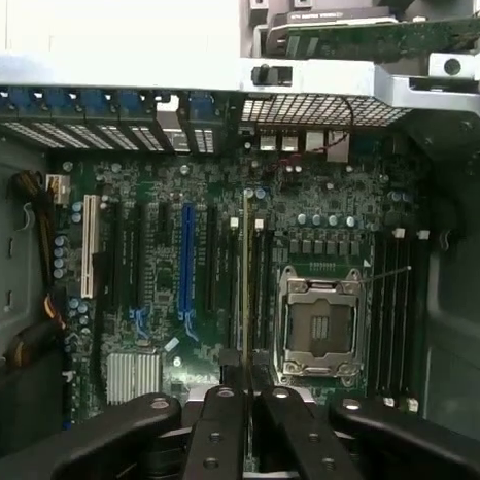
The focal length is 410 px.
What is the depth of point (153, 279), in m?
0.351
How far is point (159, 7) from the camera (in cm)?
36.0
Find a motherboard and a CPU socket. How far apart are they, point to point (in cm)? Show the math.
Motherboard: pixel (275, 253), depth: about 34.9 cm
CPU socket: pixel (320, 322), depth: about 34.8 cm
Offset in the image plane: about 7.1 cm
Depth offset = 34.9 - 34.8 = 0.1 cm
Total distance = sqrt(offset in the image plane^2 + depth offset^2) = sqrt(7.1^2 + 0.1^2) = 7.1 cm
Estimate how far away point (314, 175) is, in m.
0.348
